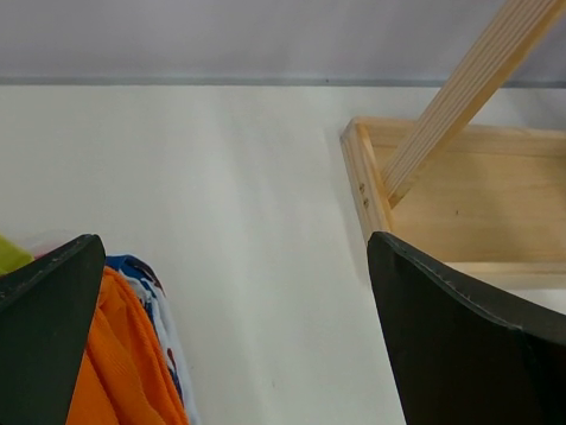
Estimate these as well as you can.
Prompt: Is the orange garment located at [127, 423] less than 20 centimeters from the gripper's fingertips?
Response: yes

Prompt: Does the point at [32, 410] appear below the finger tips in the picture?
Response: yes

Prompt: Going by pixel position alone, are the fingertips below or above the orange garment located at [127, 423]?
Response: above

